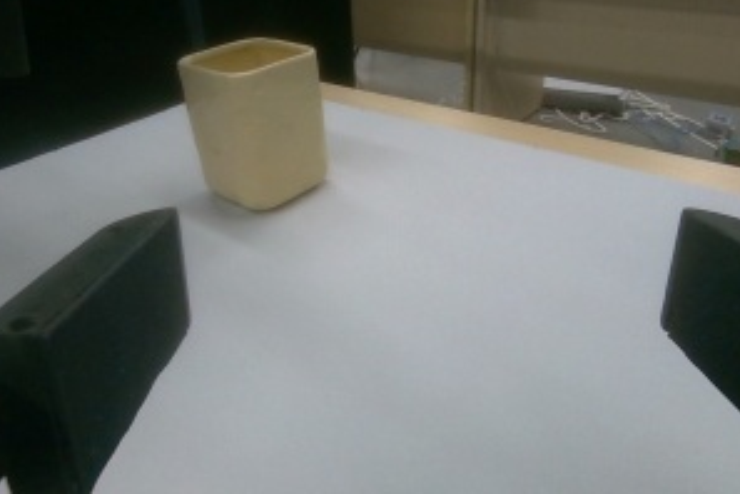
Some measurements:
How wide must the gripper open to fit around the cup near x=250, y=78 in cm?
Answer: 9.5 cm
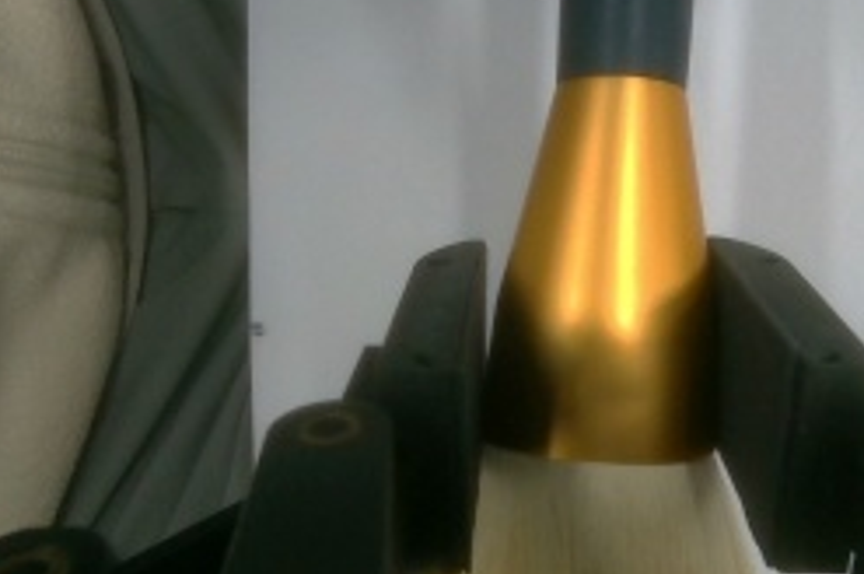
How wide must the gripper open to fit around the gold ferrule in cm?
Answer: 2.2 cm
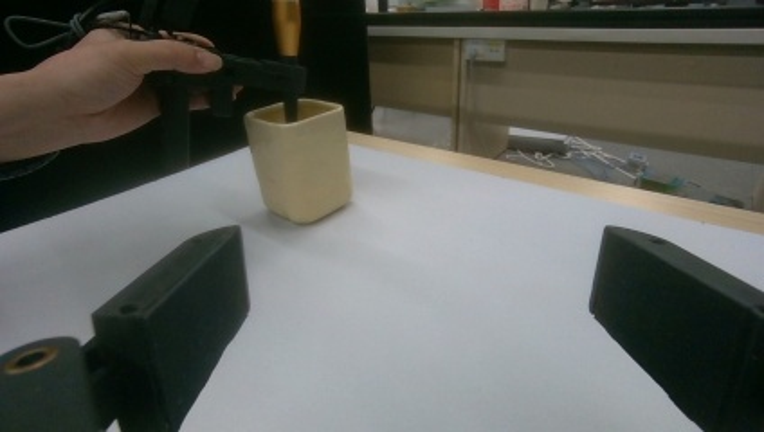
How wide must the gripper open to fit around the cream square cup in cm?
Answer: 9.8 cm
